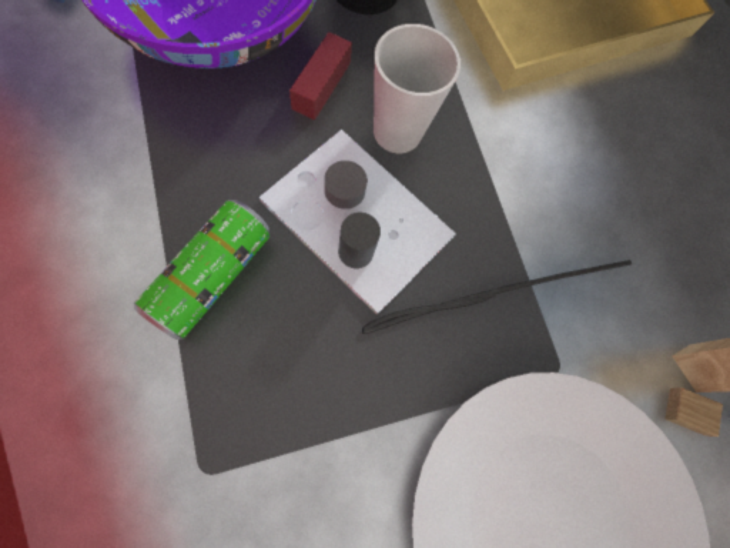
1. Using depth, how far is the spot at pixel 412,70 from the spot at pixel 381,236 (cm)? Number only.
17.5
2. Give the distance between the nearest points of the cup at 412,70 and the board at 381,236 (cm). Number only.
2.1
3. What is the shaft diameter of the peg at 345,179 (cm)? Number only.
4.5
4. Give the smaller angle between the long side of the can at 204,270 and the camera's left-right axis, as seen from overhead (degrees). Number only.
55
